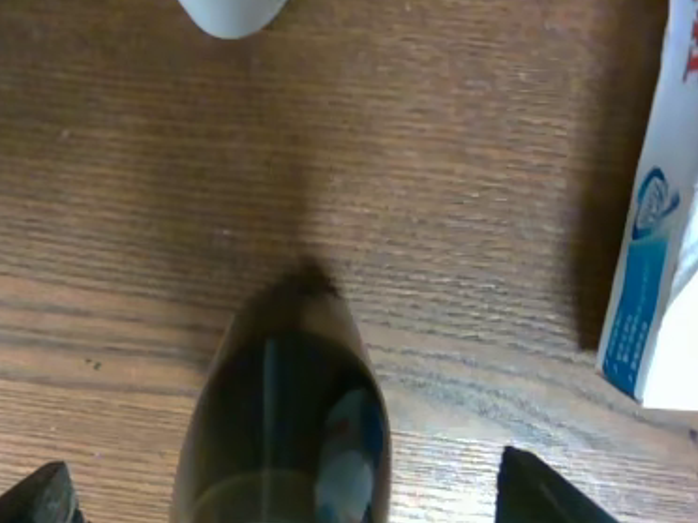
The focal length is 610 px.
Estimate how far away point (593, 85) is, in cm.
14.3
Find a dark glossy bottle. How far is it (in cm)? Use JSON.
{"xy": [286, 462], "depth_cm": 7.9}
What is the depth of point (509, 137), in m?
0.15
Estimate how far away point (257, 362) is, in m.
0.10
